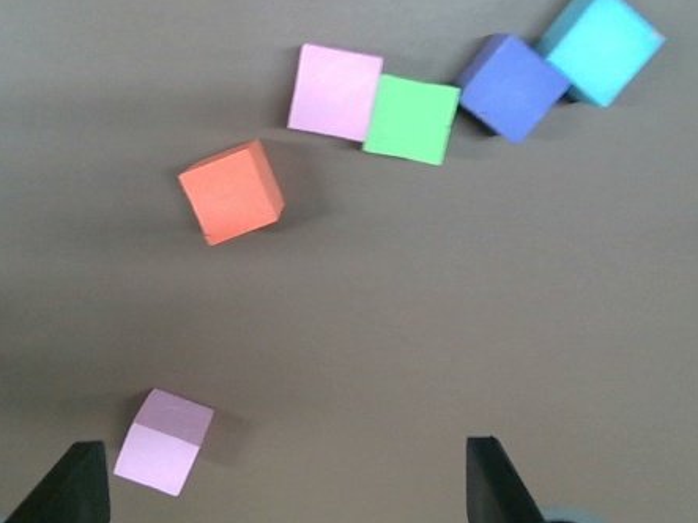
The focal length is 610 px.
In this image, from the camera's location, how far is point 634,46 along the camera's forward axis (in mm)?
439

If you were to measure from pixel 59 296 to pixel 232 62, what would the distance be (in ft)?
0.897

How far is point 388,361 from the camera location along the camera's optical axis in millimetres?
580

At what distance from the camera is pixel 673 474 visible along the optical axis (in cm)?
61.6

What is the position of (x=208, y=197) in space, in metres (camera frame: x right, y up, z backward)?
(-0.109, 0.050, -0.468)

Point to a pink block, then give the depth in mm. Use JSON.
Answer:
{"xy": [166, 441], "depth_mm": 546}

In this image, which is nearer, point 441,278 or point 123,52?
point 123,52

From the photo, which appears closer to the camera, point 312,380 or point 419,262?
point 419,262

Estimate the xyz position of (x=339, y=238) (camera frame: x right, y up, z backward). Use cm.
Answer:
(-0.9, 2.1, -54.1)

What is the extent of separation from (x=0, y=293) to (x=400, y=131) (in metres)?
0.403

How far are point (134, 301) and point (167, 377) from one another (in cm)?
8.2

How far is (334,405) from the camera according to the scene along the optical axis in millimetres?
597

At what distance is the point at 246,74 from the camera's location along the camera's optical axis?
19.52 inches

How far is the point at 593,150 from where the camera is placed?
512mm

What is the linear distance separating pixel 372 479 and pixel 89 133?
0.427 meters

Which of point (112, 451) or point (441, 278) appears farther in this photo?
point (112, 451)

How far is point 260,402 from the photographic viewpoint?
59.7cm

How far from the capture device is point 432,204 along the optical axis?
0.530 metres
